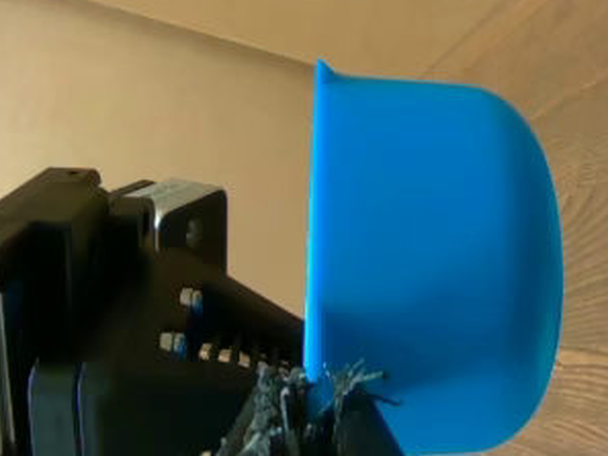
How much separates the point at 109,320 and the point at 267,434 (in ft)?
0.27

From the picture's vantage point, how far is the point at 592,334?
1.559ft

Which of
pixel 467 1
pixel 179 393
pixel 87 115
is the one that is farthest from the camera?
pixel 87 115

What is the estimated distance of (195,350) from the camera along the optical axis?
16.3cm

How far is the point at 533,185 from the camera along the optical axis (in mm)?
102

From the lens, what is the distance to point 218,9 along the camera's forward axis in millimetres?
835

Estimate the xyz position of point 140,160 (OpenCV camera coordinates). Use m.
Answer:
(-0.219, -0.092, 0.896)

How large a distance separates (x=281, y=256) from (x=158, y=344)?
0.79 metres

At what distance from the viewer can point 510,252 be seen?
0.10 metres

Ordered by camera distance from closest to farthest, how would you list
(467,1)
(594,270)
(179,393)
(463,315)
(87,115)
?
(463,315)
(179,393)
(594,270)
(467,1)
(87,115)

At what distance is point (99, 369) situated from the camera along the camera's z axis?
130 mm

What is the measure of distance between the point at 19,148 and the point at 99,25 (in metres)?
0.20

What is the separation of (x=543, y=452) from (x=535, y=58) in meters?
0.35

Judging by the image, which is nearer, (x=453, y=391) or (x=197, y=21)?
(x=453, y=391)

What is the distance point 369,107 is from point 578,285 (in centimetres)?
44.9

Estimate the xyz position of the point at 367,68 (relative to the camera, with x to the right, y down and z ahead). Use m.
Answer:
(0.090, -0.226, 0.922)

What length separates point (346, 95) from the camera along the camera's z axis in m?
0.10

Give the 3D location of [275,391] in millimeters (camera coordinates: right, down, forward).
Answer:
(-4, 21, 88)

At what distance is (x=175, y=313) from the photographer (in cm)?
15.9

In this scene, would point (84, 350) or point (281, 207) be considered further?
point (281, 207)

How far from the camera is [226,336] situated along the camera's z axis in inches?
7.04

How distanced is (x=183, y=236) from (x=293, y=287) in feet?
2.37

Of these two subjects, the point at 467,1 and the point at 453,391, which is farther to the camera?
the point at 467,1
